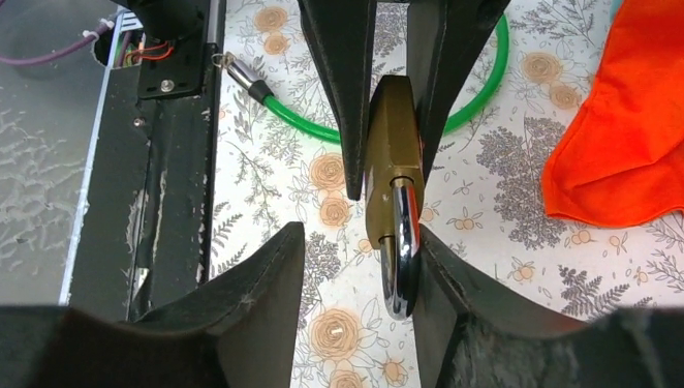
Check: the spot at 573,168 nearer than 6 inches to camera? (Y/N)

N.

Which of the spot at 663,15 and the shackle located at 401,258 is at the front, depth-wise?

The shackle located at 401,258.

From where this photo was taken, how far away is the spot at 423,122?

5.8 inches.

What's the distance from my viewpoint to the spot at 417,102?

5.9 inches.

